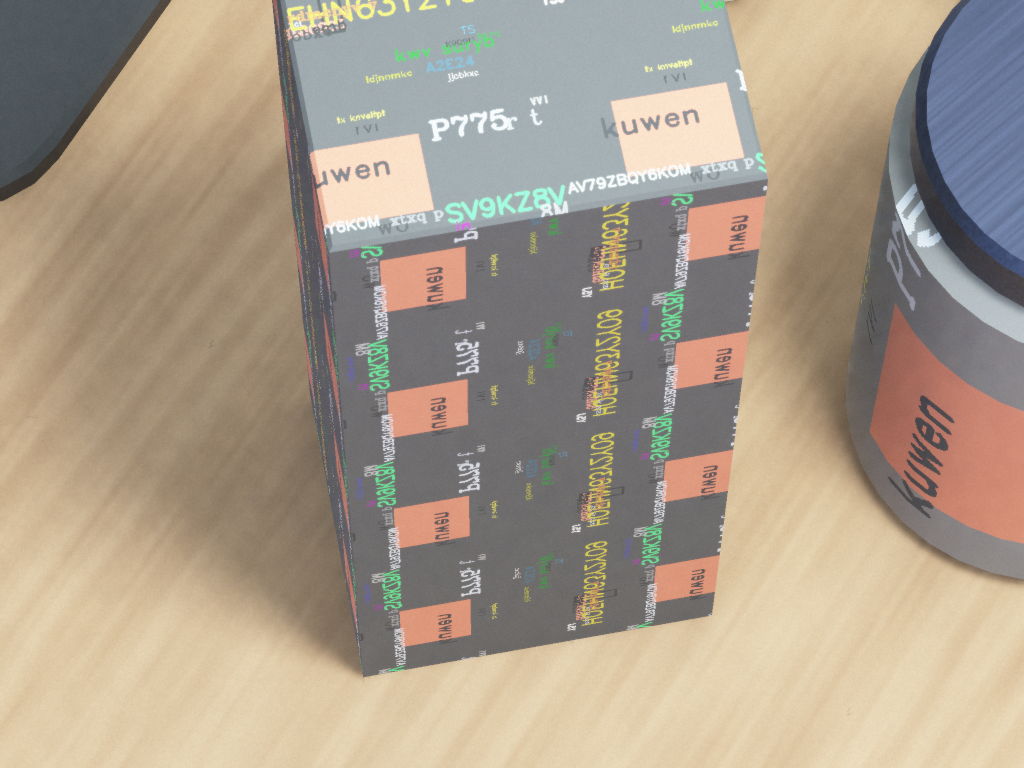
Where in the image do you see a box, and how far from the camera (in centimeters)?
[521,308], 73.0 centimeters

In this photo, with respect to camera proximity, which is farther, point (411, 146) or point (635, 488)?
point (635, 488)

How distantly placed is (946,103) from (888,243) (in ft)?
0.127

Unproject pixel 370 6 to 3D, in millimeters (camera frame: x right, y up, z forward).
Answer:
(-24, 65, 716)

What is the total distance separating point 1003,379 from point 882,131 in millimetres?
144

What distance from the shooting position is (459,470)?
2.590ft

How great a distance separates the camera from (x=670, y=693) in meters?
0.878

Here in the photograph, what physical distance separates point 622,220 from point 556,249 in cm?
1.3

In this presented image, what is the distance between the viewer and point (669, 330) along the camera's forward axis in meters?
0.750

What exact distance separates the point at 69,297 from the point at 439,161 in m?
0.231

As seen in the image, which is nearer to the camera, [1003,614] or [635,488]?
[635,488]

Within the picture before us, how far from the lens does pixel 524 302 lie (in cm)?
72.8

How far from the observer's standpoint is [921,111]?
785 millimetres

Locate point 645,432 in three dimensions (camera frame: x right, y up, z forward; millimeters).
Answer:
(25, -9, 790)

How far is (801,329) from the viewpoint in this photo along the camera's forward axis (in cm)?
91.4

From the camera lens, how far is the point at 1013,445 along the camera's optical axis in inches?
32.51

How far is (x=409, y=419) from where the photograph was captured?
0.764 meters

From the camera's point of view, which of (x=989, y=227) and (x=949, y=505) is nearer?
(x=989, y=227)
